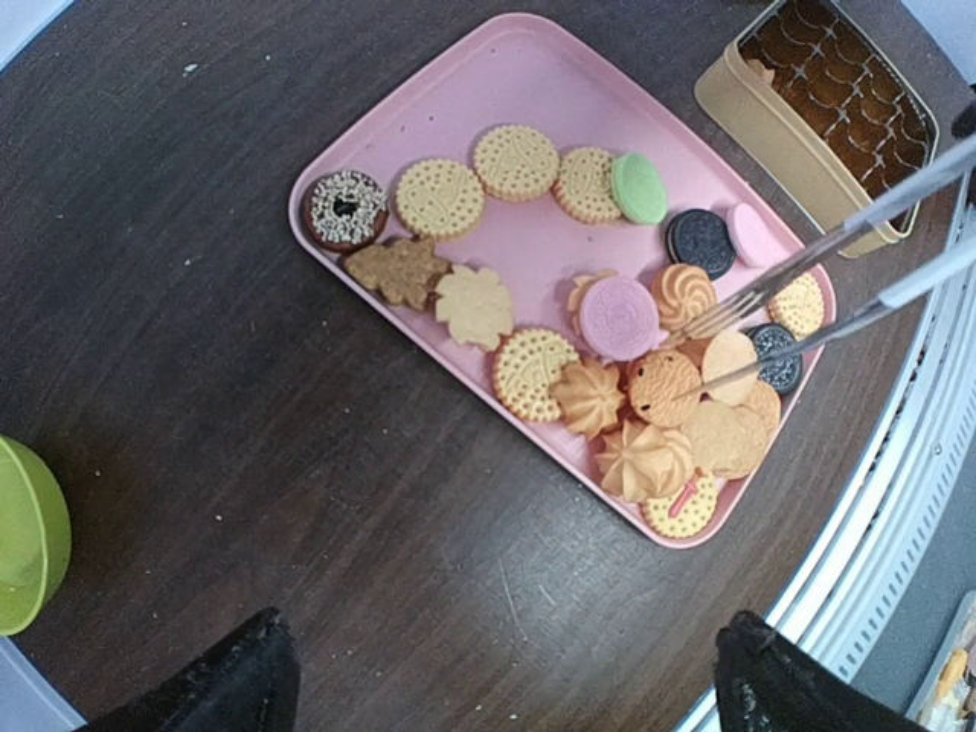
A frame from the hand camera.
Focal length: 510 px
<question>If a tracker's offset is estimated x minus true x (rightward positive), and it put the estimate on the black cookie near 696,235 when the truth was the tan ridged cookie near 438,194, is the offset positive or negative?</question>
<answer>positive</answer>
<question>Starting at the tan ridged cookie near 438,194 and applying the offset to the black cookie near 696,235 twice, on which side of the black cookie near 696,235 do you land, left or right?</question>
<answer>right</answer>
